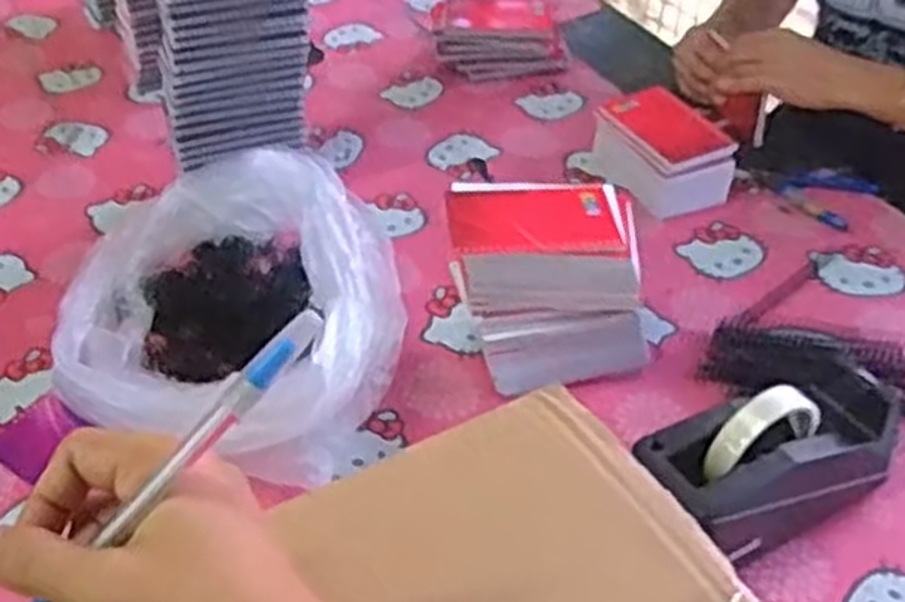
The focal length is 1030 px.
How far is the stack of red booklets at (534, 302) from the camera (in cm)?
84.8
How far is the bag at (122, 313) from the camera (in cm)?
88.0
